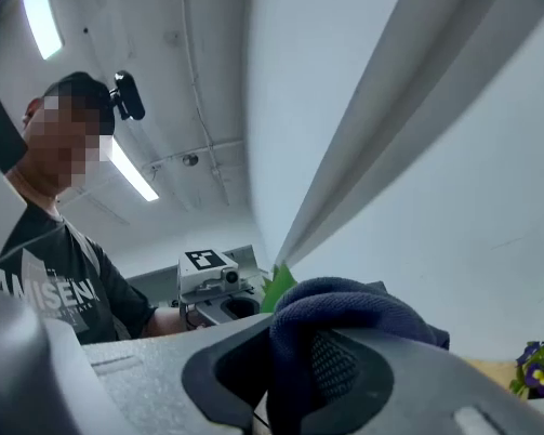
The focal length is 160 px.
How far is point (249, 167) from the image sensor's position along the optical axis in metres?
2.21

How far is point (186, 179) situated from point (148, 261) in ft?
6.47

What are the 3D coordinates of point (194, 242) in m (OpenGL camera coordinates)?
(-1.642, -0.509, -3.299)

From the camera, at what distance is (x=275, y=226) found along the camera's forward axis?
149.3cm

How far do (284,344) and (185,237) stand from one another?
12.315ft

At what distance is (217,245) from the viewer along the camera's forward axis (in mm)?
3314

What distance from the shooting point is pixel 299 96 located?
21.55 inches

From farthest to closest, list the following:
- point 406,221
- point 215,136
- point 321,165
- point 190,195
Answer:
point 190,195 > point 215,136 > point 321,165 > point 406,221

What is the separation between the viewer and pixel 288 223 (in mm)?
1056

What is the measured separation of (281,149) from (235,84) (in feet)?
4.45

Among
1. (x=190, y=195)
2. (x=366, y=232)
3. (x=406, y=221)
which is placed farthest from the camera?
(x=190, y=195)

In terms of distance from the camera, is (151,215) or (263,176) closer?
(263,176)

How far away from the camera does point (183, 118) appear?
1.80 metres

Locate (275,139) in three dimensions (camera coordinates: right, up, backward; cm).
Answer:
(1.2, 46.4, -93.2)

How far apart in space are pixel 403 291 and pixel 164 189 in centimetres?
346.8

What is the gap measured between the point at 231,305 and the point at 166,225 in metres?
3.92

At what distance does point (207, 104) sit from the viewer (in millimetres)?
1654

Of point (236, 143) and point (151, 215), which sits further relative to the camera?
point (151, 215)

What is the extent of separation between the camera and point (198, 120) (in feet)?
6.19

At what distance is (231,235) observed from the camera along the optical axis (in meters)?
3.41

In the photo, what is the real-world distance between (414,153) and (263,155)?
1.13m

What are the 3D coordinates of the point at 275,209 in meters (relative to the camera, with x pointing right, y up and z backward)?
(0.025, 0.067, -1.327)

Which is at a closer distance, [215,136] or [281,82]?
[281,82]
